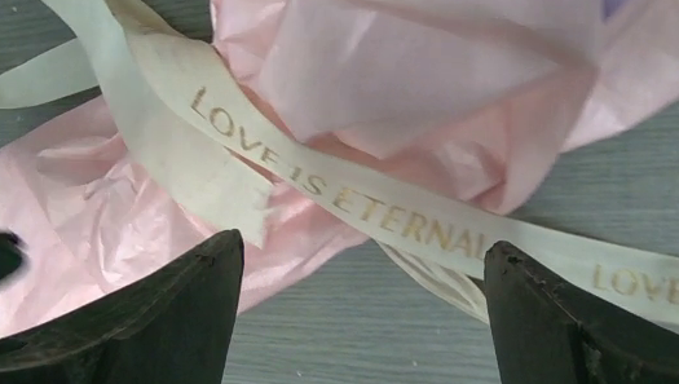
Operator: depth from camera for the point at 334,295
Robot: about 25.1 centimeters
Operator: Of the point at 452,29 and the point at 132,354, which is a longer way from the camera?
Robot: the point at 452,29
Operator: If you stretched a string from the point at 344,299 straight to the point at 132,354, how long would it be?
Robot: about 17.1 centimeters
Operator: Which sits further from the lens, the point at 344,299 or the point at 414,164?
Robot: the point at 344,299
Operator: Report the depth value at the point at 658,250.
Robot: about 20.4 centimeters
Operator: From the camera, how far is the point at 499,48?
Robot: about 14.0 centimeters
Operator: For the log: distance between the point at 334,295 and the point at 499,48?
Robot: about 14.6 centimeters
